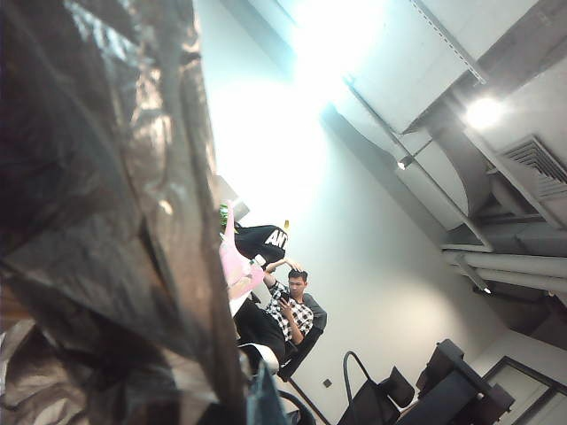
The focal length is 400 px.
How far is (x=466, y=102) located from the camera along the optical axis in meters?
3.64

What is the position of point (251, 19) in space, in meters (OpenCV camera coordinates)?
(-0.519, -2.545, 5.271)

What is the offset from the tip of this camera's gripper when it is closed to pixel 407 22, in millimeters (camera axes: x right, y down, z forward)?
(884, -1481, 2952)

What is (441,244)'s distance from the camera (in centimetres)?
548.8

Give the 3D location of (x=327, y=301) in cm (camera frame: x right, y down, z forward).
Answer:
(45.7, 110.2, 505.0)

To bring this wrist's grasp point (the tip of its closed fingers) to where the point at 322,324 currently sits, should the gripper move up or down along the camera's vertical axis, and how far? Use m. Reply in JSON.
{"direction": "down", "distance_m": 1.067}

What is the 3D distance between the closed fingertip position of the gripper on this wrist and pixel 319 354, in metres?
5.18

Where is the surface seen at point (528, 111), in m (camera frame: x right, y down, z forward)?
(1.880, -0.815, 3.203)

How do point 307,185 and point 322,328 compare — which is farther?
point 307,185

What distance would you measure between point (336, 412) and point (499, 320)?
2.58 metres

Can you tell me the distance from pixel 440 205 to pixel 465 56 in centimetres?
272.3

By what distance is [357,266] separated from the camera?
5205 mm

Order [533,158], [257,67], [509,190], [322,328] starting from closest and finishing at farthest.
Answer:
[533,158]
[322,328]
[509,190]
[257,67]

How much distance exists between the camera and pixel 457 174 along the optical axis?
4412mm

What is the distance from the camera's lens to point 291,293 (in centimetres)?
390.9

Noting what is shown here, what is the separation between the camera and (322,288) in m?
5.06

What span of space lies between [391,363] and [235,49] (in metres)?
4.49

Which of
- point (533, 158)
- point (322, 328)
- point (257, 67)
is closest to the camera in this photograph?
point (533, 158)

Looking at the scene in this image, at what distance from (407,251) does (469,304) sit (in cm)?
114.8

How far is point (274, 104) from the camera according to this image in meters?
5.21

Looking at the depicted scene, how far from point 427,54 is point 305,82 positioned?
2.41 m

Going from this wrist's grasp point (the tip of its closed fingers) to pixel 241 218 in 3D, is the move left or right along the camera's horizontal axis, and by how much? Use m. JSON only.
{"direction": "left", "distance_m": 0.593}

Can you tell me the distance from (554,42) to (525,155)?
102.3 centimetres

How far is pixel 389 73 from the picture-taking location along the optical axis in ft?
12.29

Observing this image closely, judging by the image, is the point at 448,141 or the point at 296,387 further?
the point at 296,387

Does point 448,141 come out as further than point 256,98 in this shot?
No

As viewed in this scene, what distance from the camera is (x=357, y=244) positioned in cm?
524.1
